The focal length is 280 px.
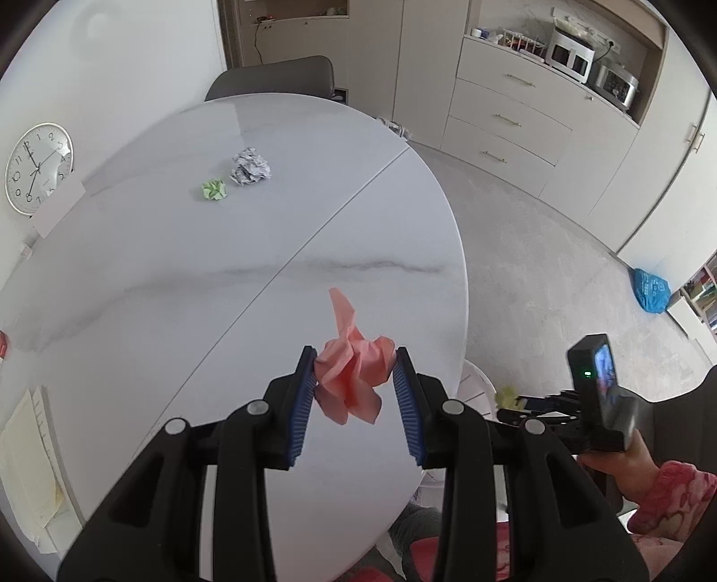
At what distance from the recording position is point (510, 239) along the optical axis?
4.458 feet

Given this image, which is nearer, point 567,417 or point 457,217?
point 567,417

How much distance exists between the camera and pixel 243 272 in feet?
1.016

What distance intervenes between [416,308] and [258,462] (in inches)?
9.92

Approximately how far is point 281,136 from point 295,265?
339 millimetres

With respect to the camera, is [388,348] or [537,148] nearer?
[388,348]

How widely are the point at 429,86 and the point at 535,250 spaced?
1.216m

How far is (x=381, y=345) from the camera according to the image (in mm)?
111

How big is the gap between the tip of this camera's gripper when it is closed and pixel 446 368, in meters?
0.162

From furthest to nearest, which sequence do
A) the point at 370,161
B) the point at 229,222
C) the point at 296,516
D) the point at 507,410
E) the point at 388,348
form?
the point at 370,161 → the point at 229,222 → the point at 507,410 → the point at 296,516 → the point at 388,348

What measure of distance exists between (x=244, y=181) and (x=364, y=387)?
38.2cm

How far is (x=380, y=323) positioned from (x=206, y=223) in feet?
0.930

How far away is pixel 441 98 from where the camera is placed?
1399mm

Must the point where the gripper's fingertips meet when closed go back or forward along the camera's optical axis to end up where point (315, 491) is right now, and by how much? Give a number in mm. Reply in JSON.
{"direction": "forward", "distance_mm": 65}

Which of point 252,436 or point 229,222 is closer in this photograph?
point 252,436

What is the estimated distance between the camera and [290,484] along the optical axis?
0.649 ft

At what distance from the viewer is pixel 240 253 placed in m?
0.325

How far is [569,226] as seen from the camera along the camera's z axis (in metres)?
1.463

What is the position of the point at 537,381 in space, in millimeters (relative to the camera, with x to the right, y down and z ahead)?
(797, 387, 956)

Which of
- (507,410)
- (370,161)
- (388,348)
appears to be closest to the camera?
(388,348)

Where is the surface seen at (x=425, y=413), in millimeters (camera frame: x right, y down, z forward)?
(21, 36, 75)

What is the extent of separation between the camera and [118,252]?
328 mm

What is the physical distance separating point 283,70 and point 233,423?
0.994 metres

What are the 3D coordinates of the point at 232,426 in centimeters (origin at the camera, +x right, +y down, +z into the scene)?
(-3.4, 3.7, 6.5)

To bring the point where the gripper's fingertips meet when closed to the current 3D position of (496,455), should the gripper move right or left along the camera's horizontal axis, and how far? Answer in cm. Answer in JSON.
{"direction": "right", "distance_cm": 4.2}

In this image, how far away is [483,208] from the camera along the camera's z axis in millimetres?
1472

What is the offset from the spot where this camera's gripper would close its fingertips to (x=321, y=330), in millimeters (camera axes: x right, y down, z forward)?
(-32, 4, 145)
